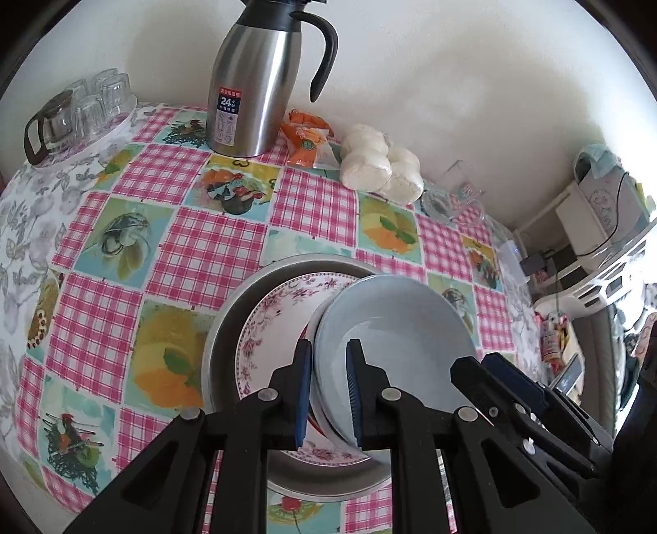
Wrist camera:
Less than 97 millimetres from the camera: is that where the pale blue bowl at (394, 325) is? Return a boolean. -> False
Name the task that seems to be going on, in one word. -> Stacking
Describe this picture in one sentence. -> A black two-jawed gripper reaches over a table with a patchwork-patterned cloth, where a metal bowl holds plates and bowls near a steel jug, glasses and an orange packet.
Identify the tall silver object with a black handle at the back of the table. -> It is a stainless steel thermal jug.
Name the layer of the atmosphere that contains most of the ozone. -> The stratosphere
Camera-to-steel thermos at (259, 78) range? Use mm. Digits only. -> 240
